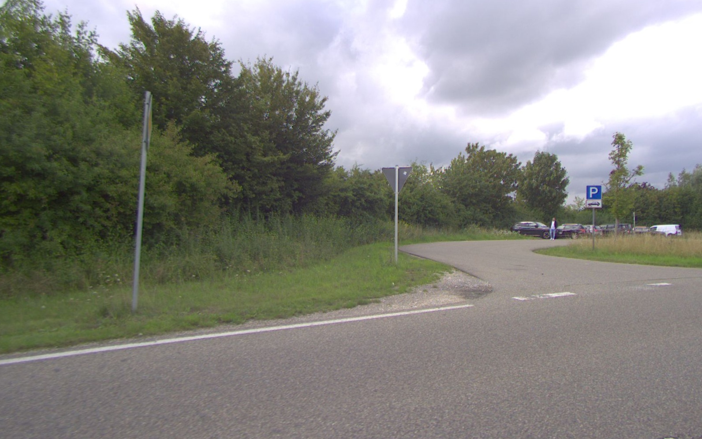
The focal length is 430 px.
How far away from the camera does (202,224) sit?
14.4 metres

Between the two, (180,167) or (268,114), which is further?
(268,114)

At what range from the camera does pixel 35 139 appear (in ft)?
27.7

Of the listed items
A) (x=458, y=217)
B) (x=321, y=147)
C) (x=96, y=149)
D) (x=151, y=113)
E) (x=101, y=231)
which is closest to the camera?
(x=96, y=149)

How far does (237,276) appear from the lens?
10100 millimetres

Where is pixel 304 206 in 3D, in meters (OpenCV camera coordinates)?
(-2.30, -0.61, 21.59)

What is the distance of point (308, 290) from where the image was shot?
812cm

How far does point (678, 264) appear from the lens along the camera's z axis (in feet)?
43.0

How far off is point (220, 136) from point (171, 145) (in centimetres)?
478

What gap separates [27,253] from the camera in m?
8.58

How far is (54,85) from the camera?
994 centimetres

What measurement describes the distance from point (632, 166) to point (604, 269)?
514 inches

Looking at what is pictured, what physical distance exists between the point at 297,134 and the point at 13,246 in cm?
1260

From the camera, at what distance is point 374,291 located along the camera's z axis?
7.92 metres

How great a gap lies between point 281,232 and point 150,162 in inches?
194

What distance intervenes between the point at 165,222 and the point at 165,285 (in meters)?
3.03

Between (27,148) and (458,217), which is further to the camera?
(458,217)

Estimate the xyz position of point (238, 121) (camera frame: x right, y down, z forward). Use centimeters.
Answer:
(-436, -364, 1672)

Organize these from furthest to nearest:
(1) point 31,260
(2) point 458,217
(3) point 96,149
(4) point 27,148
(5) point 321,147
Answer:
(2) point 458,217, (5) point 321,147, (3) point 96,149, (1) point 31,260, (4) point 27,148

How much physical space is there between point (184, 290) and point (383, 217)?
2024cm

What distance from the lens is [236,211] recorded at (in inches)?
691

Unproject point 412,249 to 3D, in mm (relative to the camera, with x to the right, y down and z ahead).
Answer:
(2538, 1189, 17853)
